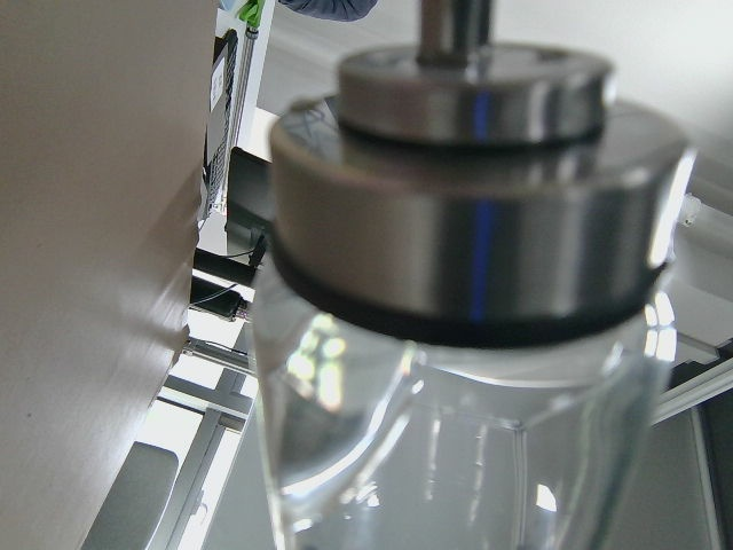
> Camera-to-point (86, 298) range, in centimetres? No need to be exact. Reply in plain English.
Point (86, 298) sits 54 cm from the camera.
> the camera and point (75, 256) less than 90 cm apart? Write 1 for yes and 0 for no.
1
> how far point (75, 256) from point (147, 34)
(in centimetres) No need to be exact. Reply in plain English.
A straight line from point (75, 256) to point (147, 34) would be 20 cm long.
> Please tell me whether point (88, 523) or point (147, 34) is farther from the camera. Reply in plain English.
Of point (88, 523) and point (147, 34), the more distant from the viewpoint is point (88, 523).
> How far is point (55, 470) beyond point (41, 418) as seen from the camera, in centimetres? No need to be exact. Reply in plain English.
Taking point (41, 418) as the reference, point (55, 470) is farther away by 10 cm.
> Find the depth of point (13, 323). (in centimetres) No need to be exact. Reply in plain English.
From where the picture was taken, point (13, 323) is about 41 cm away.
